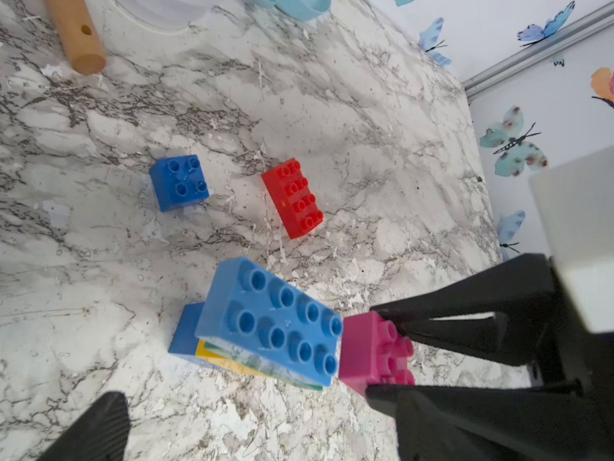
Hit the dark-blue brick located at (180, 181) from its right side, as seen in the image: would it move toward the picture's middle? no
To move the view from the red brick located at (291, 198) over to the dark-blue brick located at (180, 181), should the frame pan right or left? left
To stretch a string straight from the camera to one object, which needs the longer string, the dark-blue brick located at (180, 181) or the pink brick located at (376, 353)? the dark-blue brick
Suppose a lens blur is added that grows stronger with distance from the camera. Which of the pink brick located at (376, 353) or the red brick located at (291, 198) would be less blurred? the pink brick
